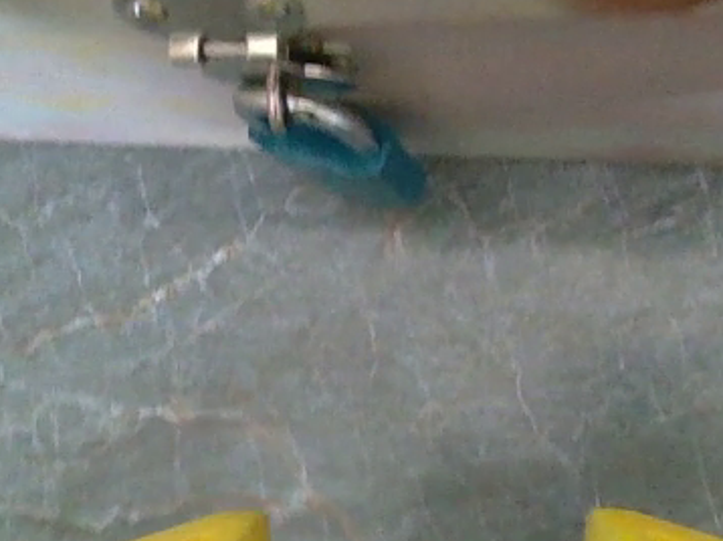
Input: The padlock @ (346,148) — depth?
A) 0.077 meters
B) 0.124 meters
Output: B
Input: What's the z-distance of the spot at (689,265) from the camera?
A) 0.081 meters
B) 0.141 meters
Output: B
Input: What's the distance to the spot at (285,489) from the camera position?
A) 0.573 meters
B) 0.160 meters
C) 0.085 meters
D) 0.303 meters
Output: B
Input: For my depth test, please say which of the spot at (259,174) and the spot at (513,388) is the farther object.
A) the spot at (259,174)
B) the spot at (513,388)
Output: A
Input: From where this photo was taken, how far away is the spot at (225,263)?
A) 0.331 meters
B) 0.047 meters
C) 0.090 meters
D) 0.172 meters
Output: D
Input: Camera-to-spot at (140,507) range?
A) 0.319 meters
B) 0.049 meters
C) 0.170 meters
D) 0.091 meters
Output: C
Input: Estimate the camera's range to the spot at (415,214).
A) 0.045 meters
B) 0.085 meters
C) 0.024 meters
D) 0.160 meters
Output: D
